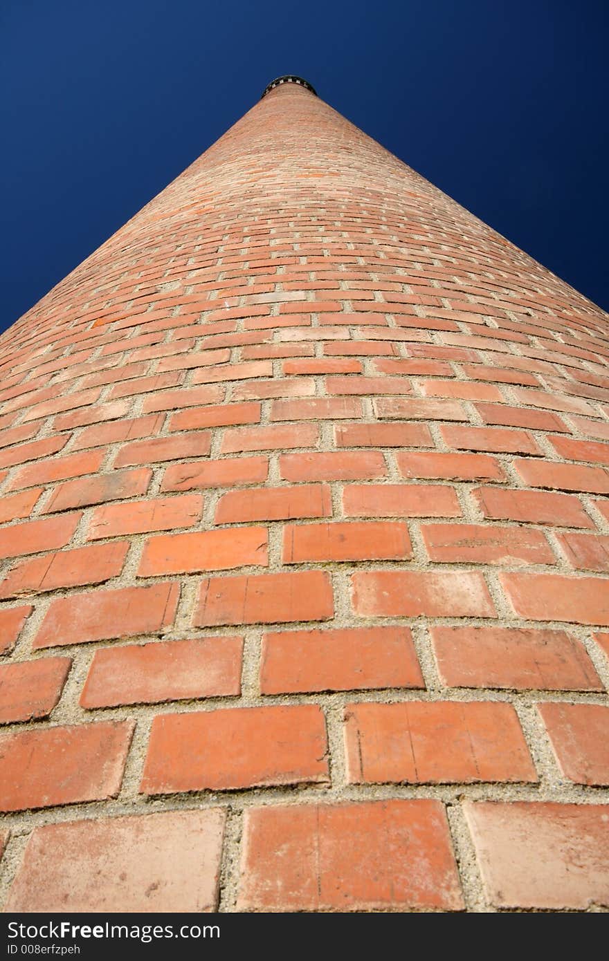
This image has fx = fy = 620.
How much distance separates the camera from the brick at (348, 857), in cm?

Approximately 63.1 cm.

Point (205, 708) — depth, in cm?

Around 76.3 cm.

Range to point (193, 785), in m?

0.695 m from the camera.

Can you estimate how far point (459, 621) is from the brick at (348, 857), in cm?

The distance is about 32.6 cm.

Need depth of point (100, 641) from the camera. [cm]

Approximately 84.9 cm.

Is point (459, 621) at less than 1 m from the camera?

yes

